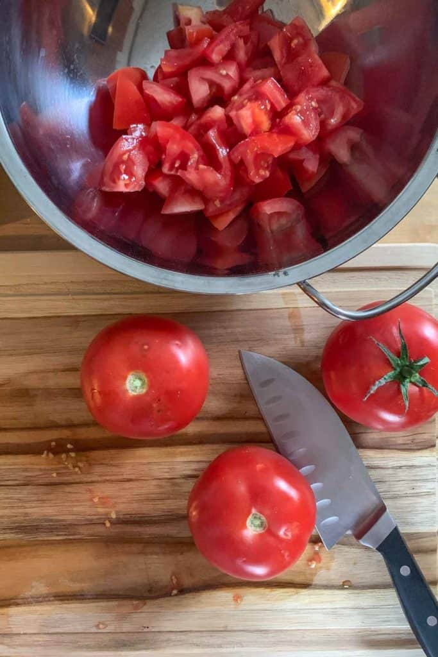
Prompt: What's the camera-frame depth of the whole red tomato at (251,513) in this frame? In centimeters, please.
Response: Depth: 55.4 centimeters.

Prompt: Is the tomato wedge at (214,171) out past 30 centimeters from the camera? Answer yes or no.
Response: yes

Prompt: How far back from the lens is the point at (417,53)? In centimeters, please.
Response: The camera is 54.8 centimeters from the point at (417,53).

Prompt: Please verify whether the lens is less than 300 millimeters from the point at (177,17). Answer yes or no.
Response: no

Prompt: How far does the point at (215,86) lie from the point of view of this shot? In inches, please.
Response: Approximately 22.3 inches.

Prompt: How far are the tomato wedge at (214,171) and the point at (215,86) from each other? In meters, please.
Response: Straight line: 0.056 meters.

